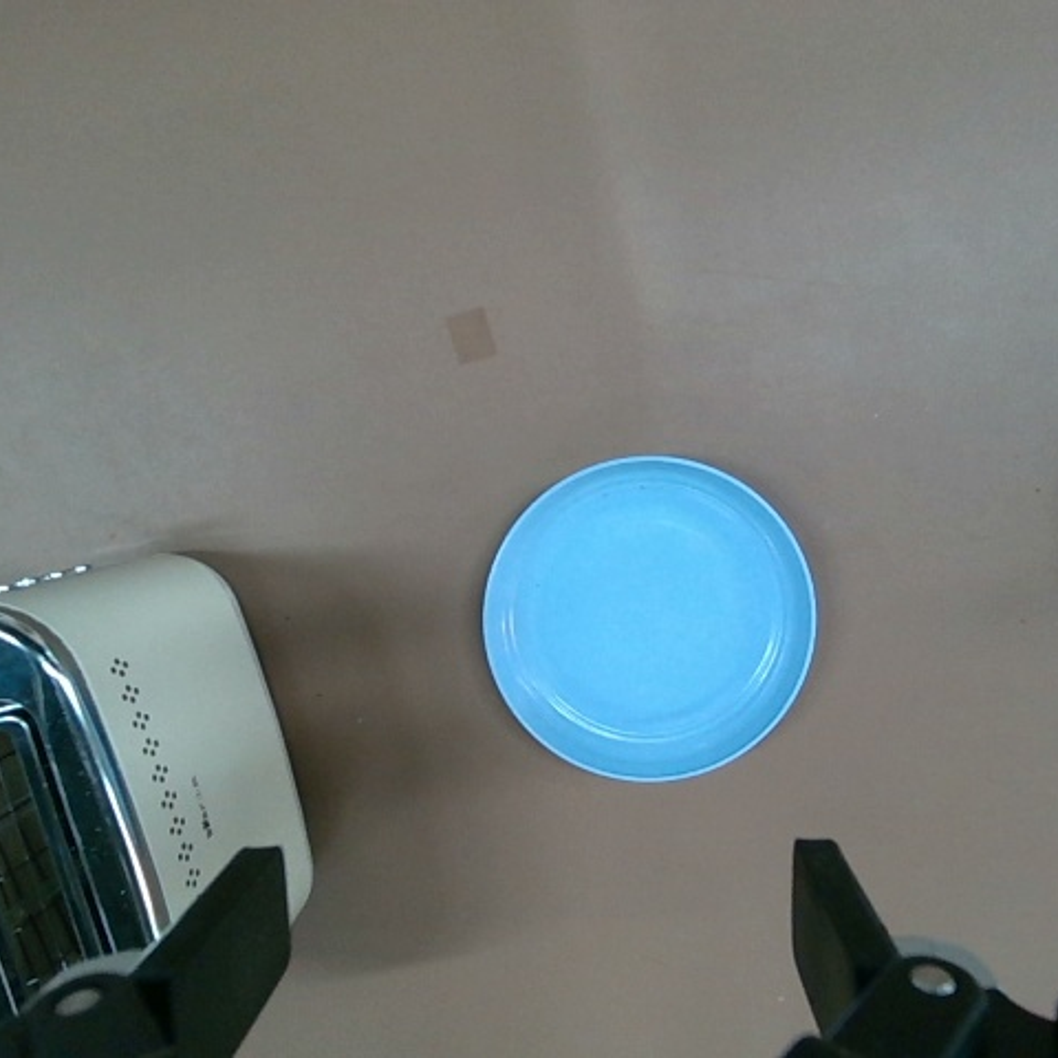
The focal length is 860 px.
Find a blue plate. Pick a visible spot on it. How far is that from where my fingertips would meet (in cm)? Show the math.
Where the fingertips would meet: pixel (546, 861), depth ≈ 16.4 cm
Blue plate: pixel (649, 594), depth ≈ 52.3 cm
Forward = object depth − fingertip depth = 52.3 − 16.4 = 35.9 cm
Right of the fingertips ≈ 4.0 cm
Down from the fingertips ≈ -2.8 cm
Distance = √(forward² + right² + down²) = √(35.9² + 4.0² + (-2.8)²) = 36.2 cm
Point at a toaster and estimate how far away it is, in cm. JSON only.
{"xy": [87, 743], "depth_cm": 35.8}
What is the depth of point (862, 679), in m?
0.539
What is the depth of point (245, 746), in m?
0.476
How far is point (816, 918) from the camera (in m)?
0.130
